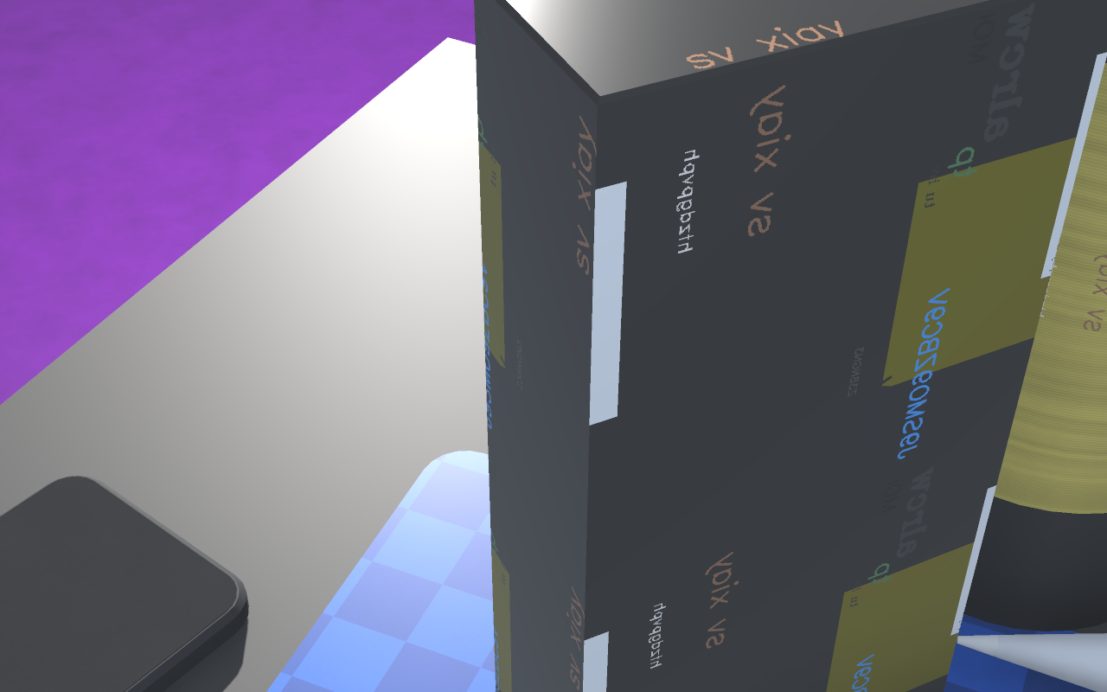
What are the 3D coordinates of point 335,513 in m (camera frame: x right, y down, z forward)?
(-0.056, 0.043, 0.404)

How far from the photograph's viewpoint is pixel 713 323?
23.6 centimetres

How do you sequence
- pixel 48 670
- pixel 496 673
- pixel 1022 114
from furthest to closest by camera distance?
pixel 48 670
pixel 496 673
pixel 1022 114

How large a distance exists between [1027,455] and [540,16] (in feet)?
0.578

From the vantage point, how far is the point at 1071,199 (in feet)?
0.988

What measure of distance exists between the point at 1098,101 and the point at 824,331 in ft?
0.265

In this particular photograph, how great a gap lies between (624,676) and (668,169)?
0.107m

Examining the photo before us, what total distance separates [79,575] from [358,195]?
182mm

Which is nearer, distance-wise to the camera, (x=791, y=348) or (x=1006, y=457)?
(x=791, y=348)

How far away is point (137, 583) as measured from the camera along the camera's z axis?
14.72 inches

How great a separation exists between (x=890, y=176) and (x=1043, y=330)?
103 millimetres

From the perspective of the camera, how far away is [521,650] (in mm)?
307

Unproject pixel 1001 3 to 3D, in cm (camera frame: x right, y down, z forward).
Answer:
(6.4, -4.9, 22.3)

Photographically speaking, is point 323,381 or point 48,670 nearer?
point 48,670

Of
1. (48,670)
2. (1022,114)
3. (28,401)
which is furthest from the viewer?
(28,401)

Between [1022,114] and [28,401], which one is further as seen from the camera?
[28,401]

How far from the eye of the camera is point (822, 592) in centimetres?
29.4

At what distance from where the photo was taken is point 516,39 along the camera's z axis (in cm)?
22.1

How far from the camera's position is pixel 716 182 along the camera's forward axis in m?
0.219

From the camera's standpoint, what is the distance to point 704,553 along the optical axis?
0.884 feet

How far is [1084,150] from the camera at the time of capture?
0.965 ft

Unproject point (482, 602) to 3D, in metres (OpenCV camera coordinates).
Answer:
(-0.017, 0.062, 0.380)

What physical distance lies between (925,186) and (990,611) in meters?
0.167
